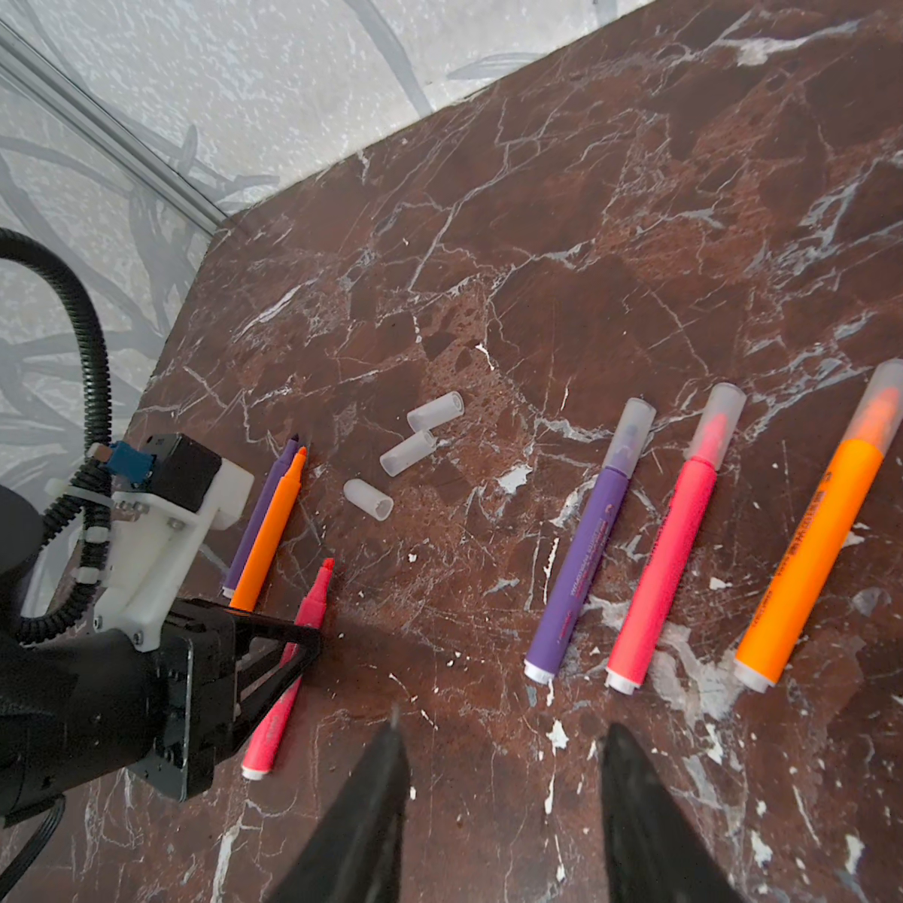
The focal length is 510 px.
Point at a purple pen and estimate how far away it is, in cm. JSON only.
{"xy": [606, 497], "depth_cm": 24.7}
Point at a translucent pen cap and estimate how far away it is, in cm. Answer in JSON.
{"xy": [636, 421], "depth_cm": 25.6}
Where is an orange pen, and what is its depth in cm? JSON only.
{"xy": [827, 521], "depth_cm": 19.4}
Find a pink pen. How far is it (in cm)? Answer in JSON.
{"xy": [260, 754], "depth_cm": 30.2}
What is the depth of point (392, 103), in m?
0.553
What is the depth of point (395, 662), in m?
0.287
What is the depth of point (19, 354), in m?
0.575
